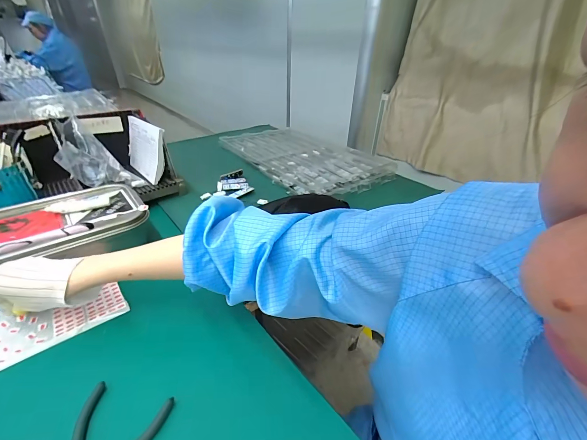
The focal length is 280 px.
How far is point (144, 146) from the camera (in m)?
0.688
